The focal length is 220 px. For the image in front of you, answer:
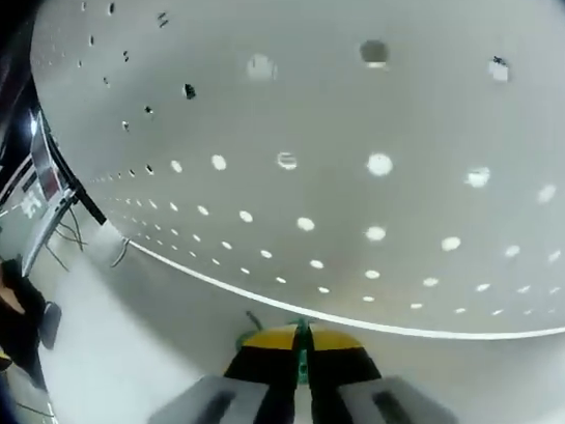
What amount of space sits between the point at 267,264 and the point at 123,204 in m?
0.184

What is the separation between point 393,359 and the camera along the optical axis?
0.374ft

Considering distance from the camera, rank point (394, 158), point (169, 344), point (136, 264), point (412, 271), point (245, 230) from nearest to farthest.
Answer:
1. point (394, 158)
2. point (412, 271)
3. point (245, 230)
4. point (169, 344)
5. point (136, 264)

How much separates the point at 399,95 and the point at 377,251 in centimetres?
6.2

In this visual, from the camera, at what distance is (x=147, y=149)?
107 mm

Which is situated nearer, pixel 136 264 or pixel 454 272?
pixel 454 272

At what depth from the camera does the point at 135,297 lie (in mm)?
219

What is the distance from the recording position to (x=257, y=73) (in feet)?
0.184

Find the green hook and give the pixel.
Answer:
(303,358)

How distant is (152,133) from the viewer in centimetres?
9.5

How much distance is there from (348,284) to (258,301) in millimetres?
98

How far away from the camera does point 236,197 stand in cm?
9.7

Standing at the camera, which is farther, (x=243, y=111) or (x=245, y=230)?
(x=245, y=230)

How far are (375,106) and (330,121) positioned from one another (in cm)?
1.4

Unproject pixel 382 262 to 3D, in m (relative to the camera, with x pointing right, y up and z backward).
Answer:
(0.044, -0.022, -0.088)

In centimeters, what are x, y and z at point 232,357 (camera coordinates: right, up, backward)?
(-4.3, -11.7, -14.7)

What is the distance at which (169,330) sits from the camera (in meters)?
0.176

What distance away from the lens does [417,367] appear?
0.335 ft

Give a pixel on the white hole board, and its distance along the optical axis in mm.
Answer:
(390, 103), 48 mm
